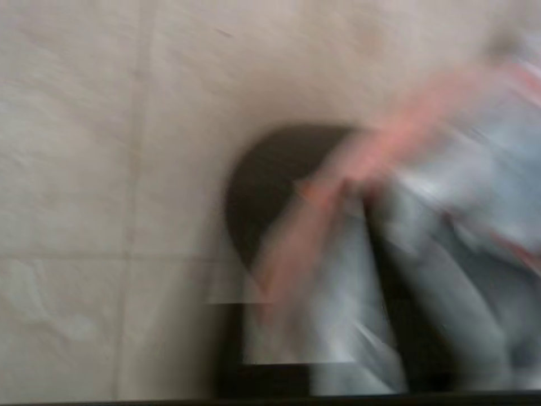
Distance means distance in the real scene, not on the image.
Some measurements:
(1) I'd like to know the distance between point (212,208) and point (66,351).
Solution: 23.1 cm
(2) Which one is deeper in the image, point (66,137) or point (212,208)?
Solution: point (212,208)
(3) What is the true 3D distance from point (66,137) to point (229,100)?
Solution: 16.8 cm
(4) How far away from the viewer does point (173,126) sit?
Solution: 39.3 cm
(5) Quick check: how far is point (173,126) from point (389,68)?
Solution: 27.8 cm
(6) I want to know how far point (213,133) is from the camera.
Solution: 41.0 cm
